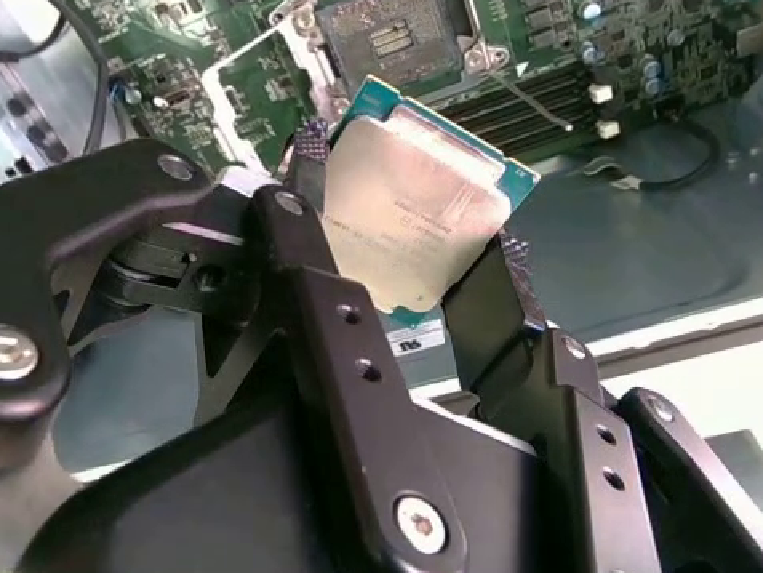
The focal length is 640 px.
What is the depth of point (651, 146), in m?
0.319
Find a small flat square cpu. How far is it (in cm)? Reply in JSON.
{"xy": [411, 205], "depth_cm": 14.3}
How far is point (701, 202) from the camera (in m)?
0.272
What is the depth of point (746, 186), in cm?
26.7
